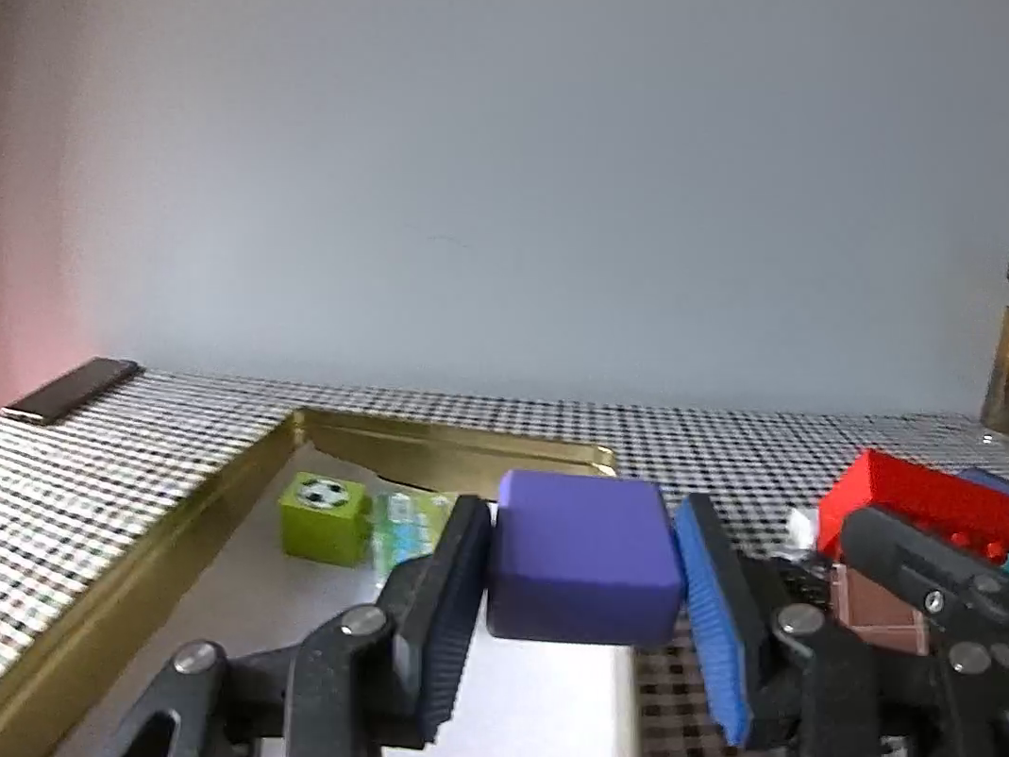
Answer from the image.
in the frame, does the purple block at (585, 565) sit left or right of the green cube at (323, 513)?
right

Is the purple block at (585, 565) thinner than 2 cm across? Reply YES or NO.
NO

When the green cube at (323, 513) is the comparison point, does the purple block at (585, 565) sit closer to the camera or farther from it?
closer

